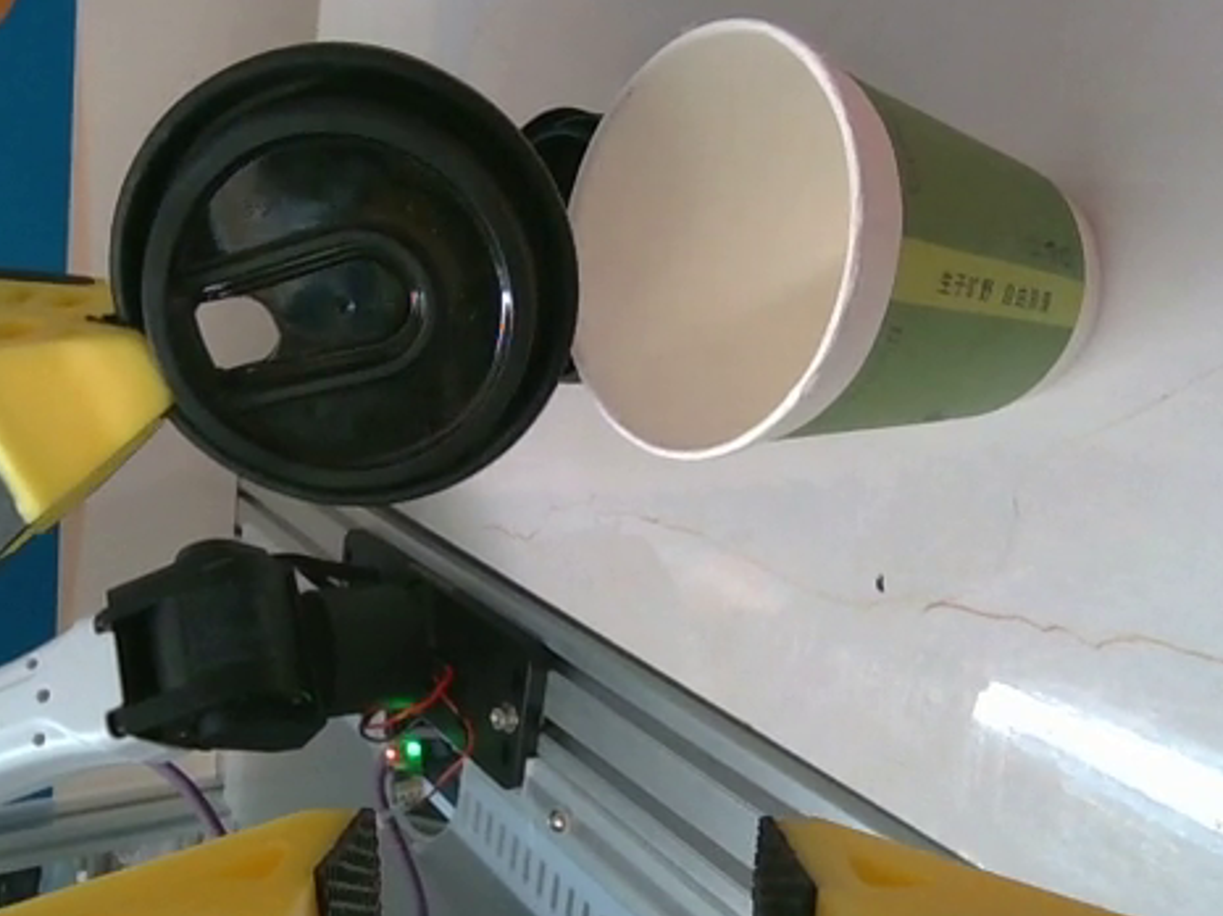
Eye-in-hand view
Question: Can I get the width of the black lid at pixel <343, 188>, in centimeters? Use a full sentence.
Answer: The width across the black lid at pixel <343, 188> works out to 7.7 cm.

Question: What is the distance between the camera and the black lid at pixel <343, 188>, in centimeters? Use a full sentence.
Answer: The z-distance from the camera to the black lid at pixel <343, 188> is 18.0 cm.

